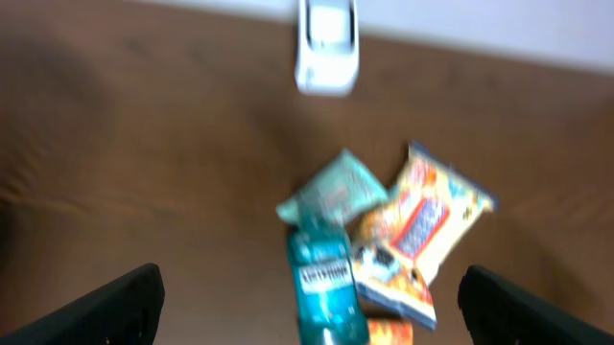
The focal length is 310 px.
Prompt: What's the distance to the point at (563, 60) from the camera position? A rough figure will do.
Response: That's 643 millimetres.

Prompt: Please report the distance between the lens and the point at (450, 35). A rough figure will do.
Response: The point at (450, 35) sits about 572 millimetres away.

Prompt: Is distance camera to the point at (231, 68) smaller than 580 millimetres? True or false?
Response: True

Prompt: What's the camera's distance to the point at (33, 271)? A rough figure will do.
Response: 315 millimetres or so.

